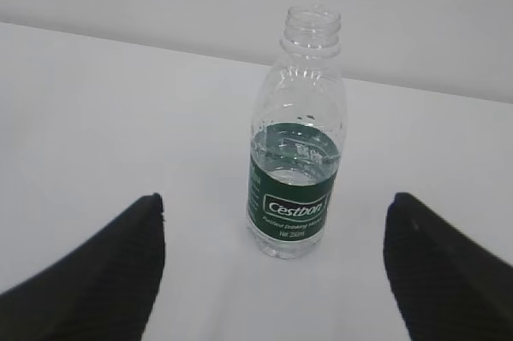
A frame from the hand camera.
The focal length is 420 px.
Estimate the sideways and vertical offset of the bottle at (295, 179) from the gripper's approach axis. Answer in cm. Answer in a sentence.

You'd move 1.6 centimetres right and 6.0 centimetres down.

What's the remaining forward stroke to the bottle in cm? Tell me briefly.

Around 11.0 centimetres to go.

